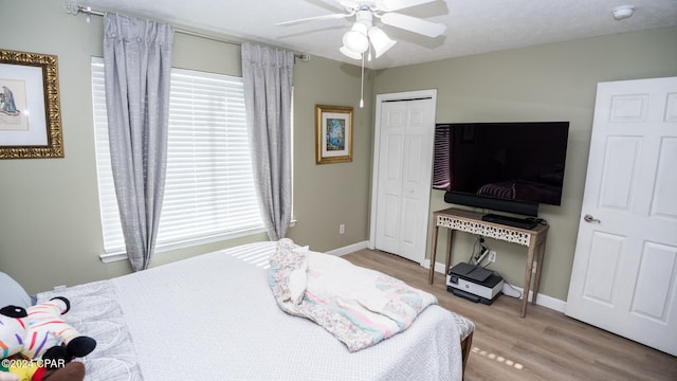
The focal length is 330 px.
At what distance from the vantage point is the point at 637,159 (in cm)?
256

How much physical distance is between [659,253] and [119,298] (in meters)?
3.67

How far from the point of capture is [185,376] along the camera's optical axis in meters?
1.28

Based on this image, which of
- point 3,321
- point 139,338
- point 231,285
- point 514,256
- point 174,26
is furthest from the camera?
point 514,256

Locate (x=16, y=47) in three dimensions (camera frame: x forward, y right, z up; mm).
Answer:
(2109, -2033, 904)

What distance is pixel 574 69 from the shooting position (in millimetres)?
2885

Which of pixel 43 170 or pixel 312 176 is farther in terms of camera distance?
pixel 312 176

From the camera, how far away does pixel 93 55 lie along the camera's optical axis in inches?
93.6

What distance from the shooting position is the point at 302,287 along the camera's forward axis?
183 cm

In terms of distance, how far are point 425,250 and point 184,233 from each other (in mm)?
2700

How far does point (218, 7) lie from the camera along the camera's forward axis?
7.71ft

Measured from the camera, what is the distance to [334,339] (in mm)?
1497

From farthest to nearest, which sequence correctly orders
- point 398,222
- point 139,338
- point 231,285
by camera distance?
point 398,222
point 231,285
point 139,338

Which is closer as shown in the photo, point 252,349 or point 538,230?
point 252,349

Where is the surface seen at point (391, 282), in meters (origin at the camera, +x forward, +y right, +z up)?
(2.03, 0.32, -0.56)

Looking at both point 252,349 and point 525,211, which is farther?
point 525,211

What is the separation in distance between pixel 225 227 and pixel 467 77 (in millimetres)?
2929

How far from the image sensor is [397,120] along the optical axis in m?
4.20

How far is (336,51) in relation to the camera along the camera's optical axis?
3.46m

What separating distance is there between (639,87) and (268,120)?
9.95ft

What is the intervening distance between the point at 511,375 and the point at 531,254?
3.44 ft

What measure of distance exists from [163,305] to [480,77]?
3.42 metres

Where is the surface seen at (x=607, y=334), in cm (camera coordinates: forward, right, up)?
(276, 222, -119)
